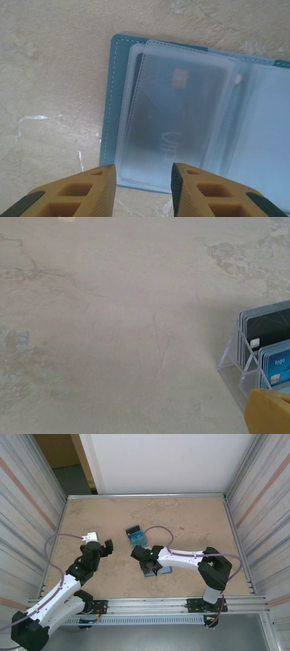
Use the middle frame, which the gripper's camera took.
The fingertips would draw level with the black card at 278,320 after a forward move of 6 in.
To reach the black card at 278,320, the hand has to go right.
